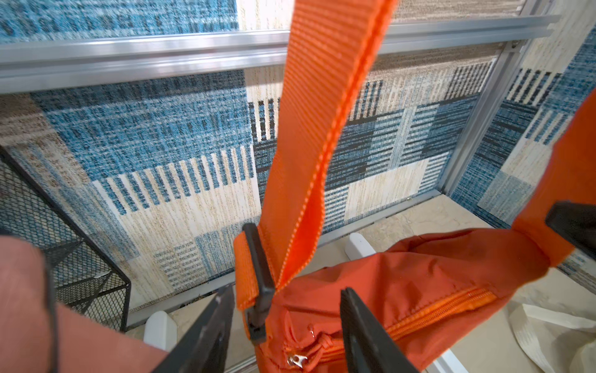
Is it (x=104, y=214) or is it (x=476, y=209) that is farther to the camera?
(x=476, y=209)

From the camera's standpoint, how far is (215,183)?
32.5 cm

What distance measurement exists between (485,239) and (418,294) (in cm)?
8.0

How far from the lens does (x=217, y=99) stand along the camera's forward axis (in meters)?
0.265

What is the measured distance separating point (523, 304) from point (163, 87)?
65.0 centimetres

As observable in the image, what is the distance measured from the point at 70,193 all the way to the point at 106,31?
0.182 meters

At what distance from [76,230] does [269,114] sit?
26.7 cm

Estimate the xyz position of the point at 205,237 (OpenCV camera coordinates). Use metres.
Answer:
(-0.144, 0.091, 0.364)

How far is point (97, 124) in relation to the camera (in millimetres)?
226

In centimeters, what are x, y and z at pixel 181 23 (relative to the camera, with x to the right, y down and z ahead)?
(-10.5, -14.5, 20.4)

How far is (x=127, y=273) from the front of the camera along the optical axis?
334 millimetres

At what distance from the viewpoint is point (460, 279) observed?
19.3 cm

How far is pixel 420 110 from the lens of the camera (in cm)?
43.8

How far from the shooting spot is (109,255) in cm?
30.7

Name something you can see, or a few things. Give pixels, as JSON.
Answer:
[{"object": "strap buckle", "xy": [258, 274]}]

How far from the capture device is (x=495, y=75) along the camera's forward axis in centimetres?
45.4

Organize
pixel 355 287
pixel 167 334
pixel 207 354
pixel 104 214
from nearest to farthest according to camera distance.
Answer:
1. pixel 207 354
2. pixel 355 287
3. pixel 104 214
4. pixel 167 334

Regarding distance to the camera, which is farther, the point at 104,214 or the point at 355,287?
the point at 104,214
